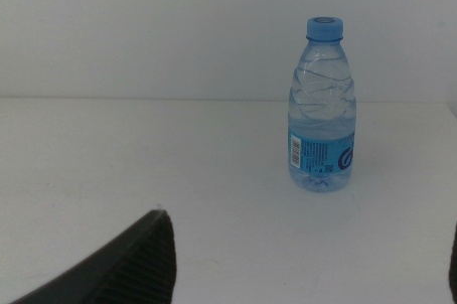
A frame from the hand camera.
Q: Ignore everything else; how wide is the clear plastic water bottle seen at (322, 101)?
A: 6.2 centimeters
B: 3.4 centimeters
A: A
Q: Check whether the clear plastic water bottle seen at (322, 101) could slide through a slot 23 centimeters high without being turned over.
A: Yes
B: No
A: A
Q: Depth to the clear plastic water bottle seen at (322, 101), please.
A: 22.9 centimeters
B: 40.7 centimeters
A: B
